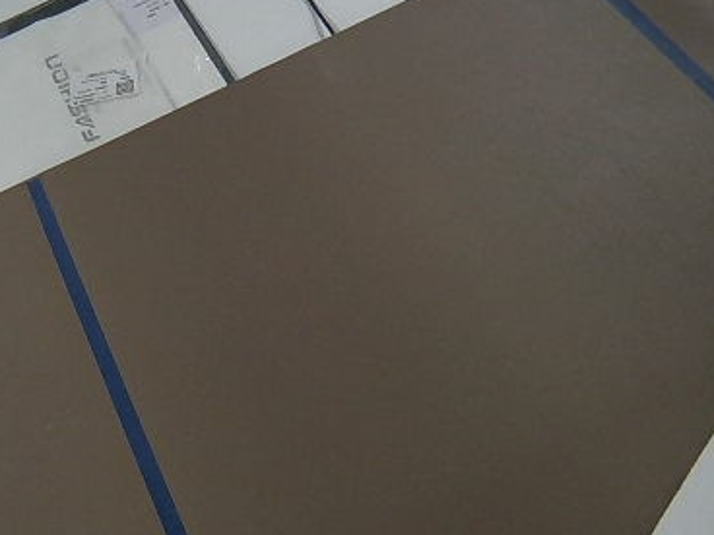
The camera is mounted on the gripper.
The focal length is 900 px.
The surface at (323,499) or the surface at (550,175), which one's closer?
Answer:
surface at (323,499)
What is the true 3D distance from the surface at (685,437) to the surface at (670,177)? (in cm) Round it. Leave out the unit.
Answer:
16
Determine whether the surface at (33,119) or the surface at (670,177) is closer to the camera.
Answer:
surface at (670,177)
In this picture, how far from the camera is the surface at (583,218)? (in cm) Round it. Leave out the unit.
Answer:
54
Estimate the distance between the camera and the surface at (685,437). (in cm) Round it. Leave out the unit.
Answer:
47
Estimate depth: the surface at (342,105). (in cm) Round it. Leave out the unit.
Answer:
60
